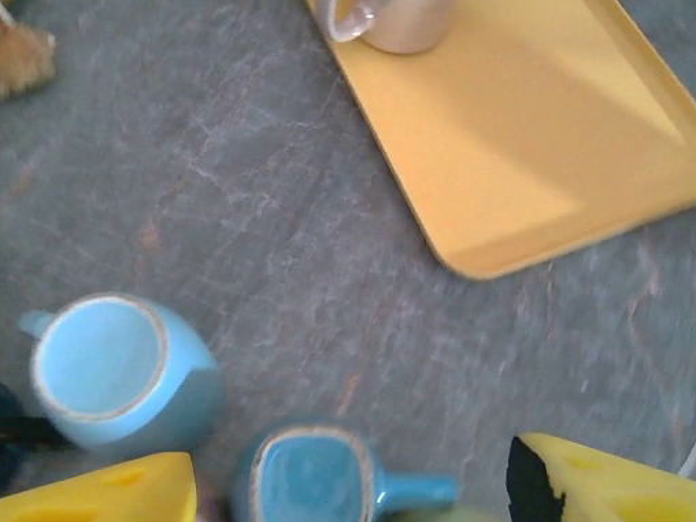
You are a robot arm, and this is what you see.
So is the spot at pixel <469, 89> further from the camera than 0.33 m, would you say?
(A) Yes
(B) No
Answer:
A
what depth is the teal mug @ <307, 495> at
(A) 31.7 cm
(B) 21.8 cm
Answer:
B
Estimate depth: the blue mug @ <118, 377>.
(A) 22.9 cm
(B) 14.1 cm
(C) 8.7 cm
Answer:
A
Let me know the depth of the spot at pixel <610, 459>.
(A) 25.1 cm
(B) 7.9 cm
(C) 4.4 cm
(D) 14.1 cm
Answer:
B
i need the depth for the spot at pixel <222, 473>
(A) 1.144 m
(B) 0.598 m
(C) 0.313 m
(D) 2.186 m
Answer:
C
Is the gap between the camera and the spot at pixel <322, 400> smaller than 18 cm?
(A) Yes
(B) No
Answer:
B
